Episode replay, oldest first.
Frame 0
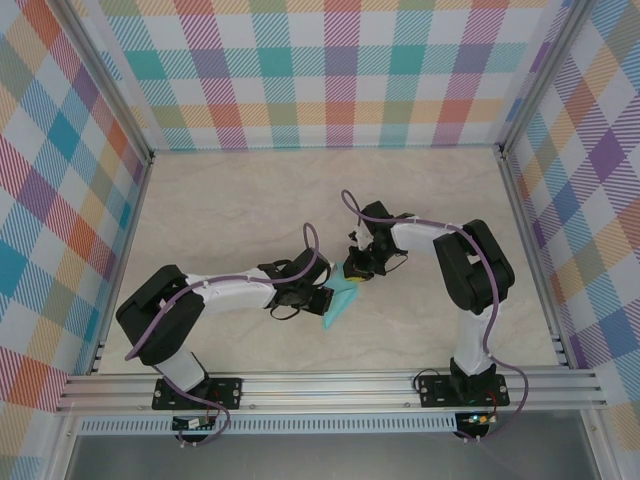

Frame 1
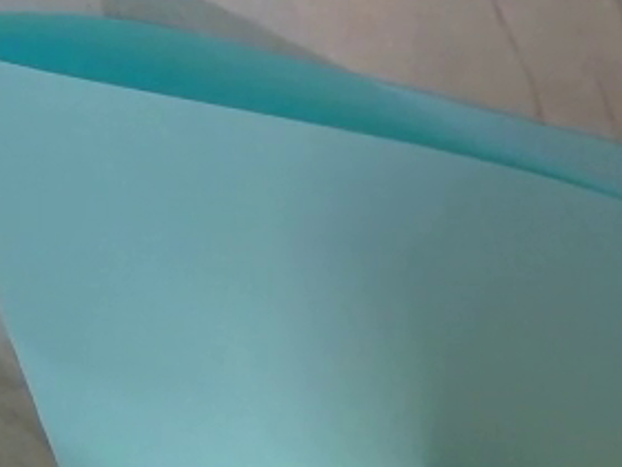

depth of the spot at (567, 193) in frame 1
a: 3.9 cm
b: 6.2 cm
b

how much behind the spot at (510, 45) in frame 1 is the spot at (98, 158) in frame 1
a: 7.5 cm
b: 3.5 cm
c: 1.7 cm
b

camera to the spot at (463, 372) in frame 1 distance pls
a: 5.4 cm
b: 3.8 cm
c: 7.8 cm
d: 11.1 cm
c

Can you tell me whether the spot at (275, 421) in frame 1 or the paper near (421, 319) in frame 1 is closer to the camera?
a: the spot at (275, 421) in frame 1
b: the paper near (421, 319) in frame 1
b

